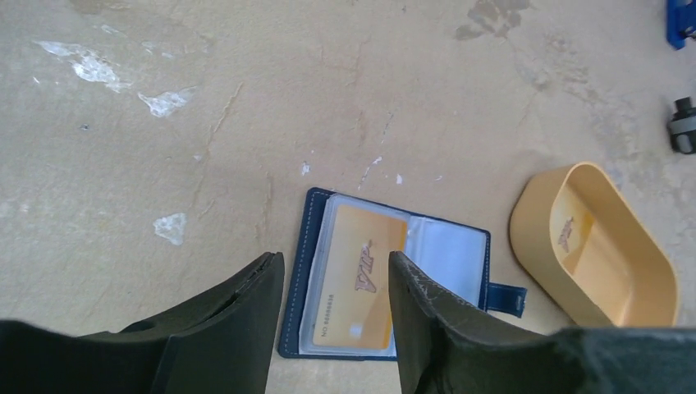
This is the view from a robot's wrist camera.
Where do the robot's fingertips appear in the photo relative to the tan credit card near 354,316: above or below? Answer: Above
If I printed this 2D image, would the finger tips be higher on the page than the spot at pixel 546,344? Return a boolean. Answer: True
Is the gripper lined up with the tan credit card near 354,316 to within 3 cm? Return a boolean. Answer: False
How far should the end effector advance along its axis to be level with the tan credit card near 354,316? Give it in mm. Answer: Roughly 13 mm
